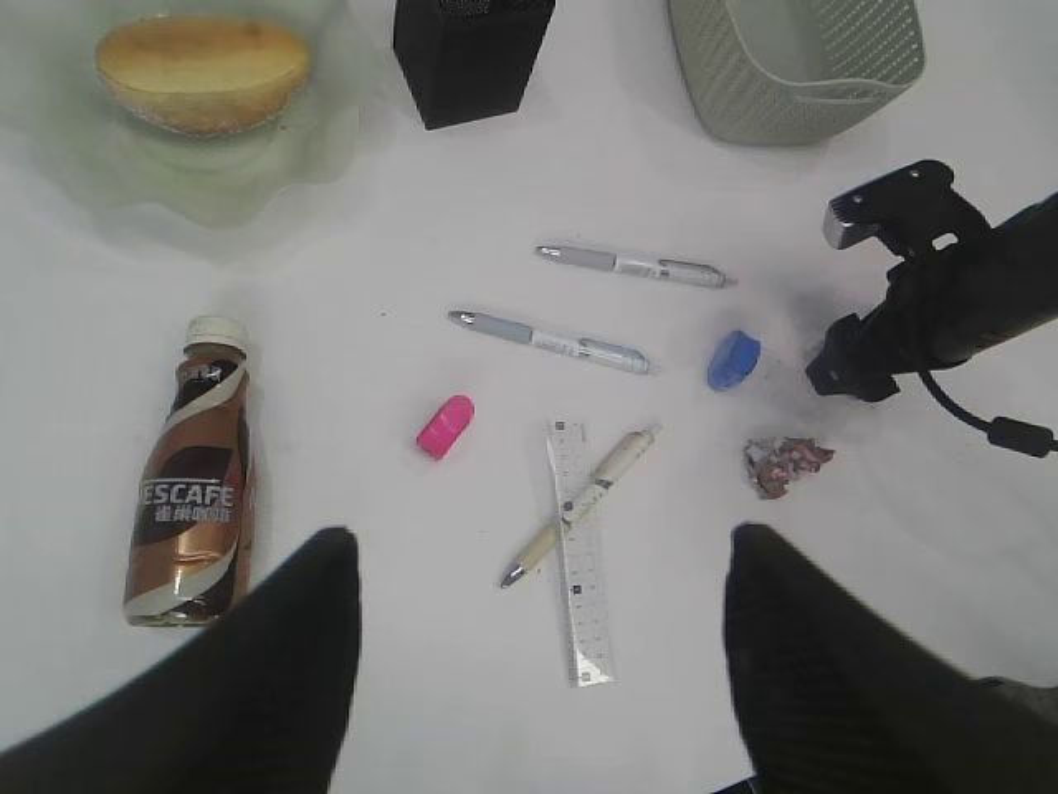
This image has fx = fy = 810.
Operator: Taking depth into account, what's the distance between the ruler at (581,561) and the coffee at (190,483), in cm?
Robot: 23 cm
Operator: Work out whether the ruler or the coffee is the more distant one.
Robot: The ruler is deeper.
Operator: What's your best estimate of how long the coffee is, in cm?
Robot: Somewhere around 16 cm.
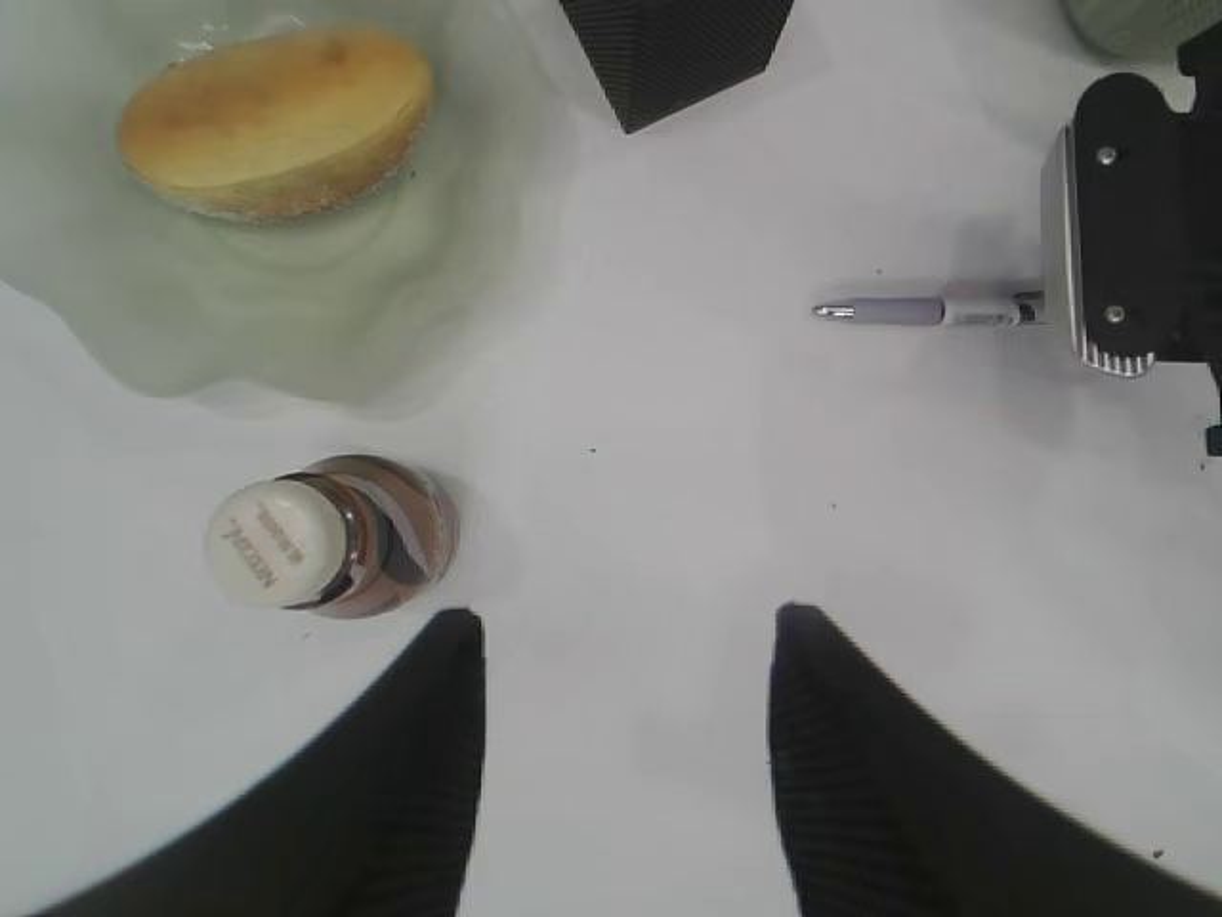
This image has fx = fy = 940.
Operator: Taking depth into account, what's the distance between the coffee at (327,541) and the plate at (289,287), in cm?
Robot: 19 cm
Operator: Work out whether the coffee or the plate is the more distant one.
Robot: The plate is deeper.
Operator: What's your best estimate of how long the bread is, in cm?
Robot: Somewhere around 11 cm.
